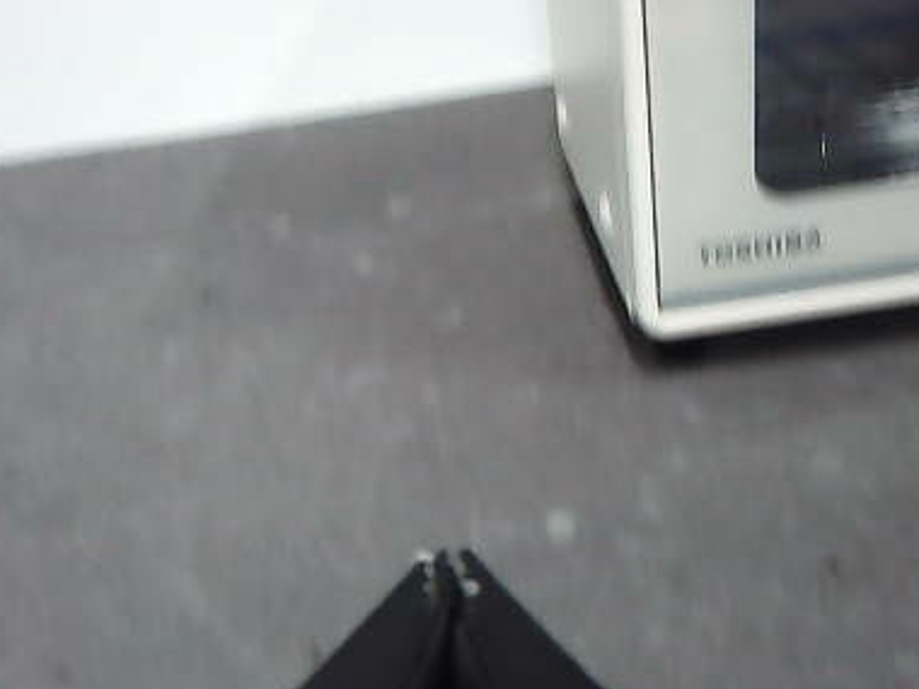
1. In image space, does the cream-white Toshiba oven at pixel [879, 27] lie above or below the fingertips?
Above
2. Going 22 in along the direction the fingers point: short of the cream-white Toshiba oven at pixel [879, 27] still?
Nope
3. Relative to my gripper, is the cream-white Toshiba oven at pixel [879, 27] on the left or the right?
Right
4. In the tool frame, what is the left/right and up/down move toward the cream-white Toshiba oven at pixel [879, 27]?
Right by 5.0 in, up by 2.0 in
